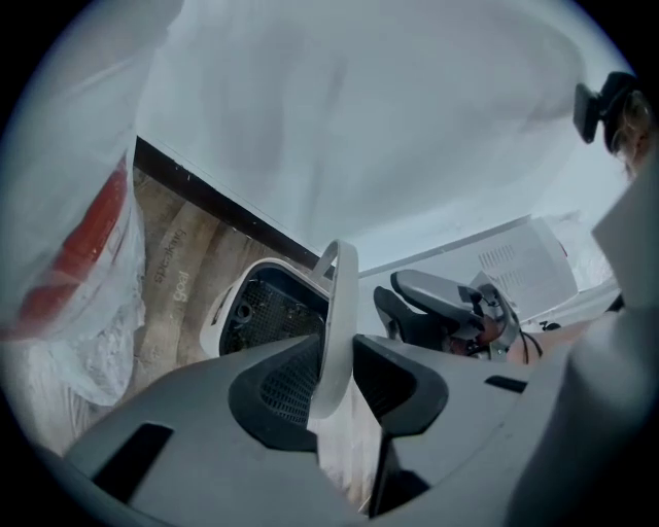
**Question:** Depth to the white wall at (360, 125), please.
(a) 19.1 cm (b) 10.8 cm (c) 33.8 cm
**Answer:** (a) 19.1 cm

**Question:** In this picture, how far from the camera is pixel (214, 213)?
(a) 12.4 cm (b) 31.6 cm (c) 50.4 cm (d) 19.8 cm
**Answer:** (b) 31.6 cm

**Question:** In this photo, does the dark baseboard at (227, 211) lie less than 20 cm from the point the shot was taken from?
(a) Yes (b) No
**Answer:** (b) No

**Question:** How far are the dark baseboard at (227, 211) and the white wall at (360, 125) from each other?
(a) 33.2 cm (b) 53.8 cm
**Answer:** (a) 33.2 cm

